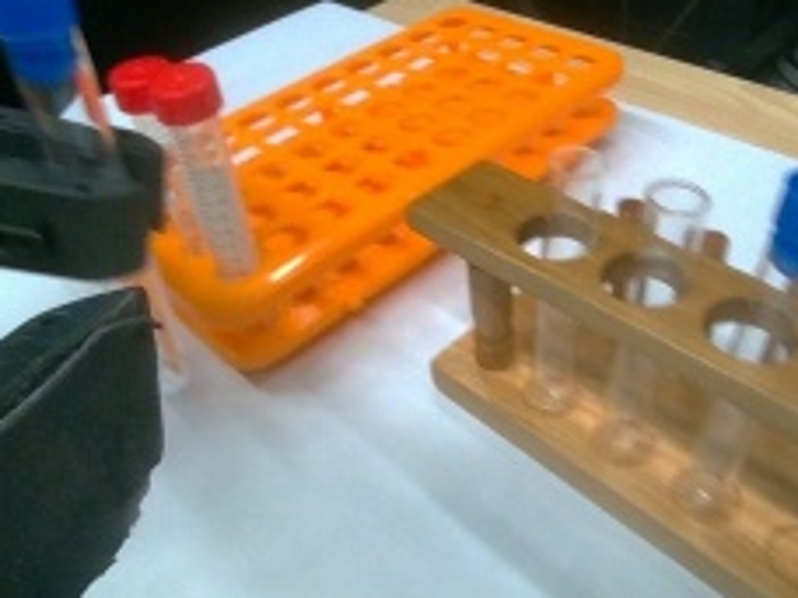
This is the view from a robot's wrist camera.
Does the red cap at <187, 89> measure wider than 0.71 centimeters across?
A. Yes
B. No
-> A. Yes
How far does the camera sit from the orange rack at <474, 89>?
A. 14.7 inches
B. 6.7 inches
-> A. 14.7 inches
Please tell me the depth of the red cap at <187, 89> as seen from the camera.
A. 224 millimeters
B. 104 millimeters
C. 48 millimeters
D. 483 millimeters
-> A. 224 millimeters
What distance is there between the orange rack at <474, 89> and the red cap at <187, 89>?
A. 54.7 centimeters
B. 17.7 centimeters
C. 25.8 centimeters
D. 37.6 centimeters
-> B. 17.7 centimeters
